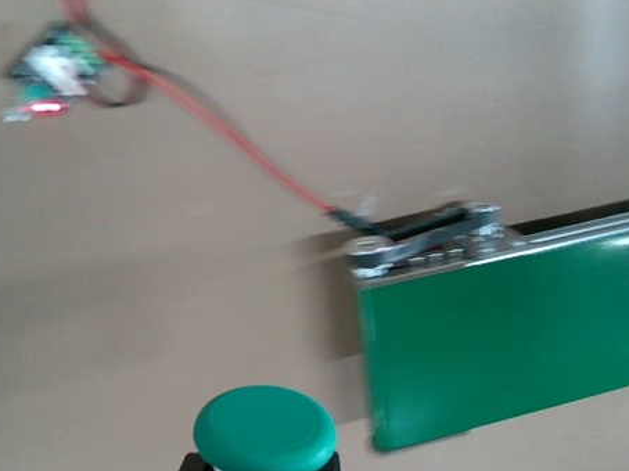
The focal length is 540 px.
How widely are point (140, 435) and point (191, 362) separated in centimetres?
8.3

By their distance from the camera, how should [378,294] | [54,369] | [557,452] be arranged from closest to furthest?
[378,294] < [54,369] < [557,452]

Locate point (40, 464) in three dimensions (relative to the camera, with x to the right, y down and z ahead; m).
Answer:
(-0.229, 0.191, 0.423)

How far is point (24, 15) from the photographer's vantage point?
0.324m

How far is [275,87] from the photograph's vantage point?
1.230 ft

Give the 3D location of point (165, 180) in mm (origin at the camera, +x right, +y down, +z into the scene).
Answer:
(-104, -38, 376)

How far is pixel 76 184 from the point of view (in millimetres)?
362

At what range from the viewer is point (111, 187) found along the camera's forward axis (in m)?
0.368

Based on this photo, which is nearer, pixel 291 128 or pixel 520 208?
pixel 291 128

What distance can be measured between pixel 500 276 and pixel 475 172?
9.1 cm

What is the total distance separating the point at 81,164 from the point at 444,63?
0.864 ft

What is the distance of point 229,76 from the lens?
1.197 feet

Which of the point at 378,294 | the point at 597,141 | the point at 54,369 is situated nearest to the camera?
the point at 378,294

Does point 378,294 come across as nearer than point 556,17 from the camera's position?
Yes

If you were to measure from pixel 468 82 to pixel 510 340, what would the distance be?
196 millimetres

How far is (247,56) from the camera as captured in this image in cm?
36.4

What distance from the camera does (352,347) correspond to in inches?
18.16

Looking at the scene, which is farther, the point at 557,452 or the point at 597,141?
the point at 557,452

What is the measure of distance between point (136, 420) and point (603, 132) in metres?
0.452

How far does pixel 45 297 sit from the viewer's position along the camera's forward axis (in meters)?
0.380

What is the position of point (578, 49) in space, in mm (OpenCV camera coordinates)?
(198, -139, 422)

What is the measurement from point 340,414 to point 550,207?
0.848 feet

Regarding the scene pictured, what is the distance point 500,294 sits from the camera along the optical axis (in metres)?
0.394
